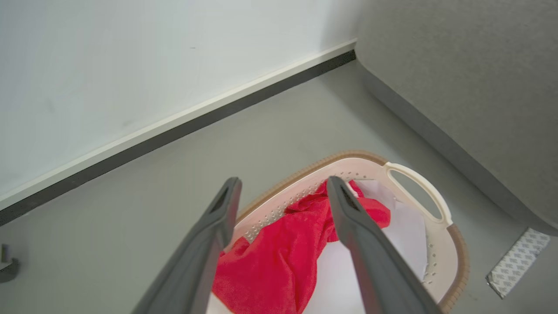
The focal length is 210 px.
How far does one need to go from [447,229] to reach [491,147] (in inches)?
7.16

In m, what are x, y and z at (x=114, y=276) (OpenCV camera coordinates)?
(-0.317, 0.212, 0.396)

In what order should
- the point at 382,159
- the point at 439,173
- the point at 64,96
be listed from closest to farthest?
the point at 382,159
the point at 64,96
the point at 439,173

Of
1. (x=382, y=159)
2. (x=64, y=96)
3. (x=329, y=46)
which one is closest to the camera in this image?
(x=382, y=159)

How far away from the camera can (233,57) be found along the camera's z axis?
0.481 metres

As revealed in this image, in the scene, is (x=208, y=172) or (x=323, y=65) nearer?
(x=208, y=172)

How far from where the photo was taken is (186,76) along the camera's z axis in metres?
0.460

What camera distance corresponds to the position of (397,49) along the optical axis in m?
0.409

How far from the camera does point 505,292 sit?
355mm

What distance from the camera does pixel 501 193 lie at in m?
0.364

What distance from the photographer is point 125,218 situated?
0.452m

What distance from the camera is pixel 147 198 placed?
0.474m

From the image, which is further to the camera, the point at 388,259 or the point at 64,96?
the point at 64,96

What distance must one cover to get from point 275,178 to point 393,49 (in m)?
0.359

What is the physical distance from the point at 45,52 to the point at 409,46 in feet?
2.010

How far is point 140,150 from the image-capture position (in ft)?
1.720

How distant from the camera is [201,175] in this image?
49.7cm

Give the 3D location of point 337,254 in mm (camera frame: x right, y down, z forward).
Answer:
(99, 149, 355)

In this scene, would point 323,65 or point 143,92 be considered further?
point 323,65

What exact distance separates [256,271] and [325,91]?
0.530m

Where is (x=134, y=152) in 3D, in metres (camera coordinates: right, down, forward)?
(-0.359, -0.035, 0.520)

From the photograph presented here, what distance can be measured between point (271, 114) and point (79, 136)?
0.434 meters

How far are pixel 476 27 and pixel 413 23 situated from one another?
0.330ft
